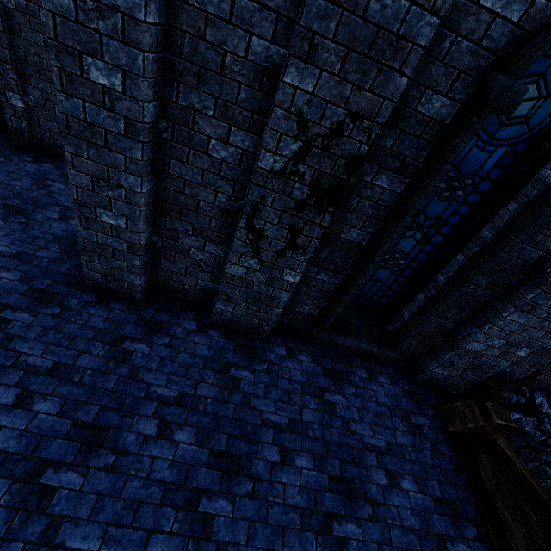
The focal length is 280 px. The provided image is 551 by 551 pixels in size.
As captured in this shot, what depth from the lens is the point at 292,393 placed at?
404 centimetres

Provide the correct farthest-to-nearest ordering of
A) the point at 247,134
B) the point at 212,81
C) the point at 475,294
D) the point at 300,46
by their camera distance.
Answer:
the point at 475,294 → the point at 247,134 → the point at 212,81 → the point at 300,46

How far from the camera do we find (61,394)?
122 inches

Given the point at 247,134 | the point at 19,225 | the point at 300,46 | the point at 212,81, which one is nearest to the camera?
the point at 300,46

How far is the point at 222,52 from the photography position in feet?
8.04

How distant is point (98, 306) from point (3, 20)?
5341mm

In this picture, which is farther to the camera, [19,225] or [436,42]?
[19,225]

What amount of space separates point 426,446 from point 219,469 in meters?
3.12

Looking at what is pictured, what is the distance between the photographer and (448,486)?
3826mm

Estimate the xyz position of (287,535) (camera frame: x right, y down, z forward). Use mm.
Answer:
(130, 2718, 2875)

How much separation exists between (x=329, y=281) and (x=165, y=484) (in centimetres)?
307

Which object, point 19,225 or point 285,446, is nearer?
point 285,446

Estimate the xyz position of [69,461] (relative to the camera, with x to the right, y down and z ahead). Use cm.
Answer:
(-204, 184, 273)

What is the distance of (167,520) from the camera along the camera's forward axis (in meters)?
2.66

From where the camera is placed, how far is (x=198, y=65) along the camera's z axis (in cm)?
252

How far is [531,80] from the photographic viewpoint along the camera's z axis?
108 inches

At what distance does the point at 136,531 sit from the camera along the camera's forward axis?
99.9 inches

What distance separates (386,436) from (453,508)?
43.0 inches

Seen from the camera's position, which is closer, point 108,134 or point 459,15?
point 459,15

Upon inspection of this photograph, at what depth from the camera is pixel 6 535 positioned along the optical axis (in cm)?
228

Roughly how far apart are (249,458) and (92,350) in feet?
7.82

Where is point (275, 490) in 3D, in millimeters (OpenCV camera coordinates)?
(5, 2437, 3125)

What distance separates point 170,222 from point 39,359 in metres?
2.24
